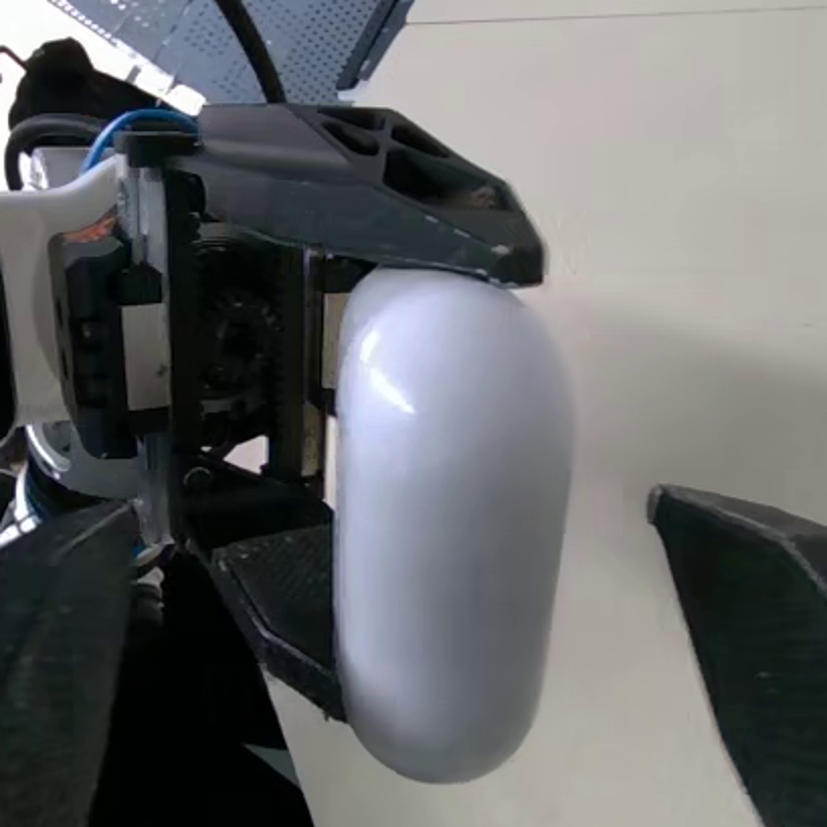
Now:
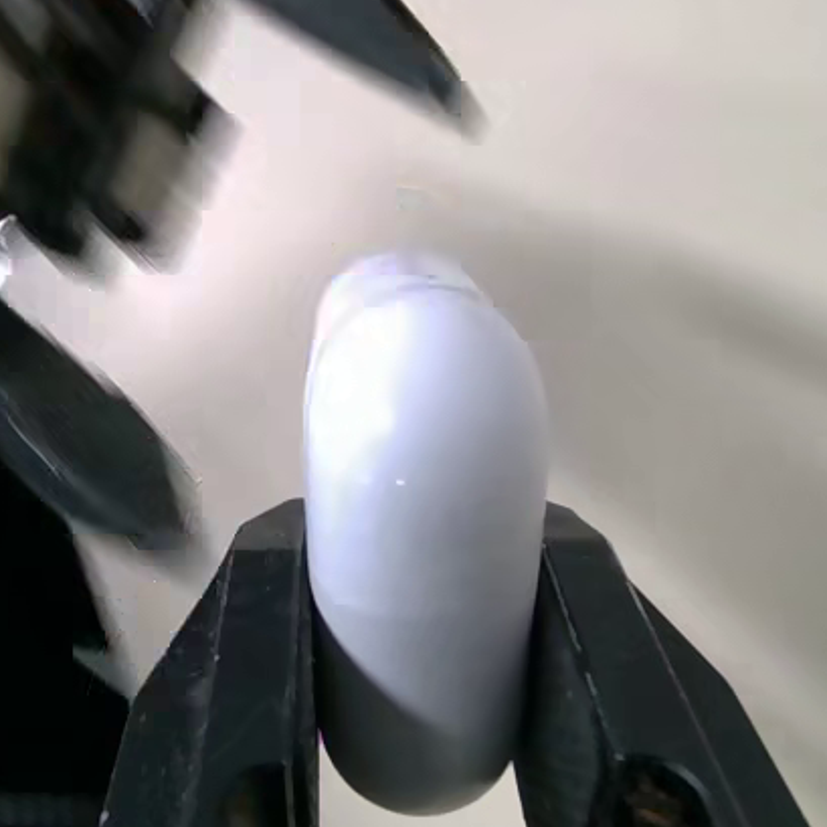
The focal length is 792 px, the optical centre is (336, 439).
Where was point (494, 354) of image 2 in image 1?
moved
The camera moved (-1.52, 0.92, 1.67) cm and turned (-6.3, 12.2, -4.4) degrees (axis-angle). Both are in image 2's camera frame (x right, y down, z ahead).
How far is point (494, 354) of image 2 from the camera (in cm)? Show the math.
Match in image 1: it moved, so can't triangulate
Depth ≈ 6.5 cm
